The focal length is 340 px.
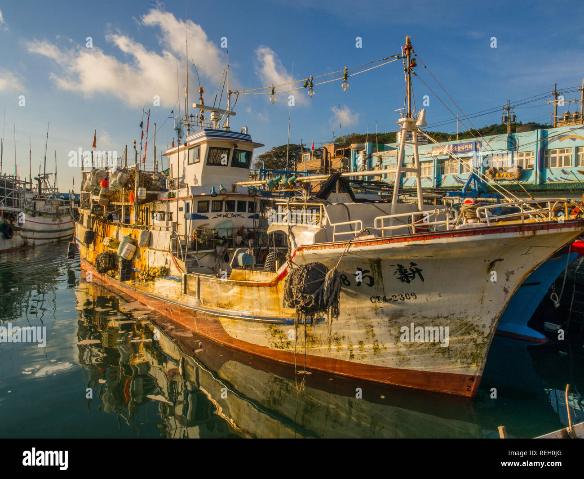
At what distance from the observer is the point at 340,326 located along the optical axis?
25.6 ft

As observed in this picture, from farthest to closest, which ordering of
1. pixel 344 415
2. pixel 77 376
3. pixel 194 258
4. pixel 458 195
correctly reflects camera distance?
1. pixel 458 195
2. pixel 194 258
3. pixel 77 376
4. pixel 344 415

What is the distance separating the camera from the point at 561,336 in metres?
12.4

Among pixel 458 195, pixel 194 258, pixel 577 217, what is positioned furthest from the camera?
pixel 458 195

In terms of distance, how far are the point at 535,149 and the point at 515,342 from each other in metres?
16.0

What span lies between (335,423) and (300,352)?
2.05 m

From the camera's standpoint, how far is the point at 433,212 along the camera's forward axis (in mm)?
5887

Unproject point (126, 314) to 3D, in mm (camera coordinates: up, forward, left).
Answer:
(-2907, 13375, 6453)

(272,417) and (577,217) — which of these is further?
(272,417)

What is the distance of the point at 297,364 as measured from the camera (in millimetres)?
8633

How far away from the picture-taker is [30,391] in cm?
754

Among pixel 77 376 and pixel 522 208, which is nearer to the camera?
pixel 522 208

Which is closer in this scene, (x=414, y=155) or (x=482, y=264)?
(x=482, y=264)

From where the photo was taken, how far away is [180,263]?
1132 cm

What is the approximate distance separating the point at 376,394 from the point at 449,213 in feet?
13.8

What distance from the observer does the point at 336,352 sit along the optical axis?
8055 mm

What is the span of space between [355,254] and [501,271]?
272 centimetres

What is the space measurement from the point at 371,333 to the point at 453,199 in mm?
18232

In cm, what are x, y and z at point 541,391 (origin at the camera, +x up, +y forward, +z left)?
(-376, 846, -614)

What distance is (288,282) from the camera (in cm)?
711

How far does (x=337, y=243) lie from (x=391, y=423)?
3.62m

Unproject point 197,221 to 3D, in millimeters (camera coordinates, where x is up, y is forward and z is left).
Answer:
(649, 12719, 3506)

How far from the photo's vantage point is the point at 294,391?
7891mm
